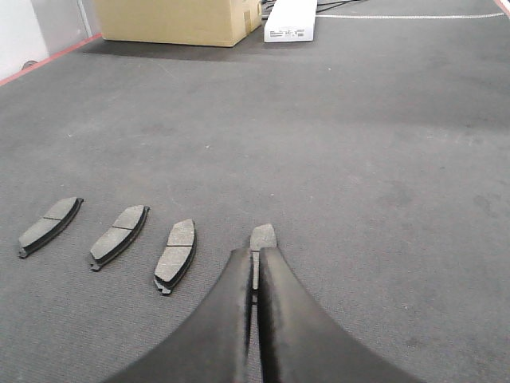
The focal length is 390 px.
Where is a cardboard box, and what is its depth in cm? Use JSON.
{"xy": [220, 23], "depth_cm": 110.9}
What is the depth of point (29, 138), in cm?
75.9
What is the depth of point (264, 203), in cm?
54.9
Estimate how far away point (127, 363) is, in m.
0.373
